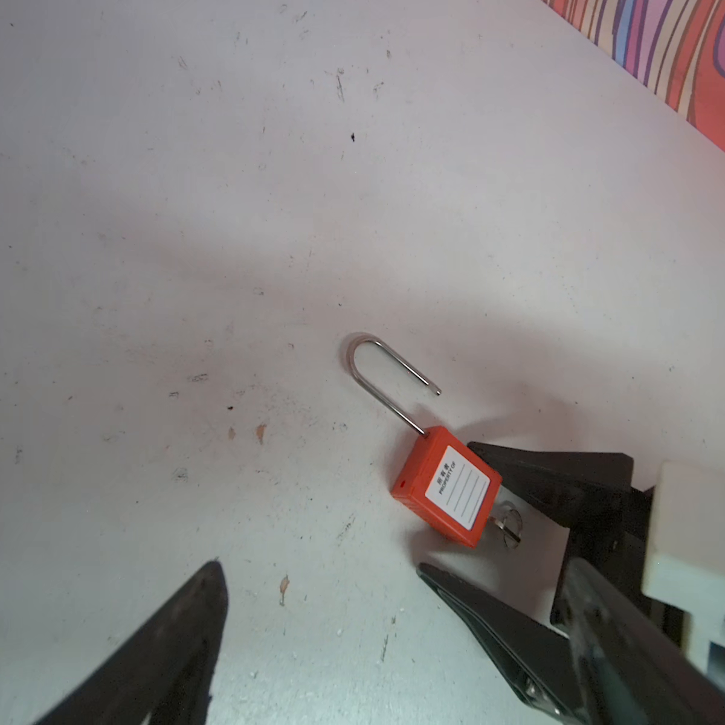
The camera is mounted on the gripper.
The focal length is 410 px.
Horizontally, the key at [506, 524] is offset from the gripper to the right.
The along-axis distance from the fingertips to the key at [506, 524] works out to 4.2 in.
